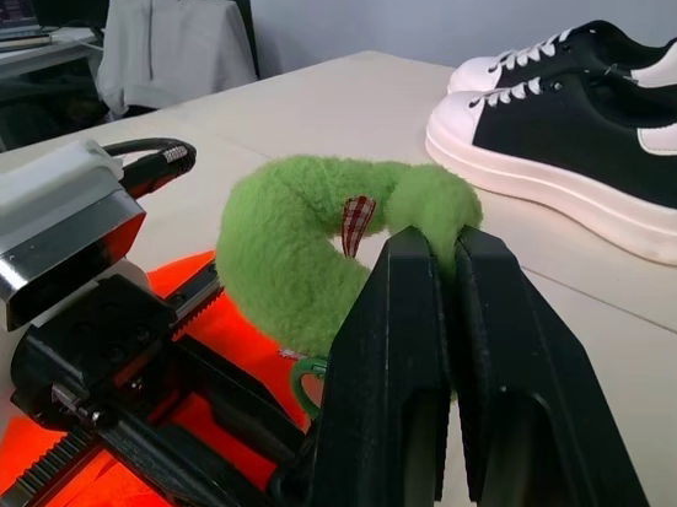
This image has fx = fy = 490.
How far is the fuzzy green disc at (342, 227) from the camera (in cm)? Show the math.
True size ≈ 5.3 cm
Edges: (234, 301), (434, 165)
Size in pixels = √((434 - 234)² + (301 - 165)²) = 242 px
Depth = focal length × true size / size in pixels = 490 × 5.3 / 242 = 10.7 cm
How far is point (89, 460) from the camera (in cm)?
14.7
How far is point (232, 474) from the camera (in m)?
0.129
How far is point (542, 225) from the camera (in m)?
0.356
